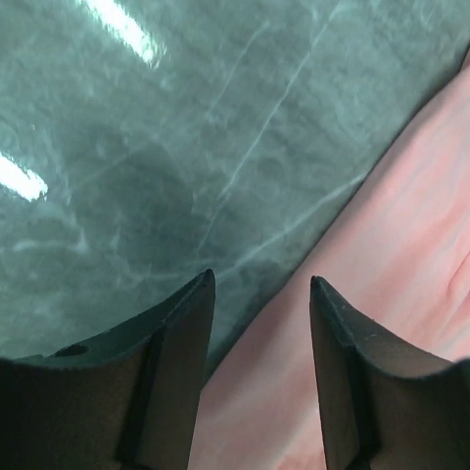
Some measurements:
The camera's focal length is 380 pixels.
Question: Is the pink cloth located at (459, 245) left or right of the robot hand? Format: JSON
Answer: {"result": "right"}

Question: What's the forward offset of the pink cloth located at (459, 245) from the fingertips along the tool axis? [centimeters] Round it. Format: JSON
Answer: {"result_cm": 6}

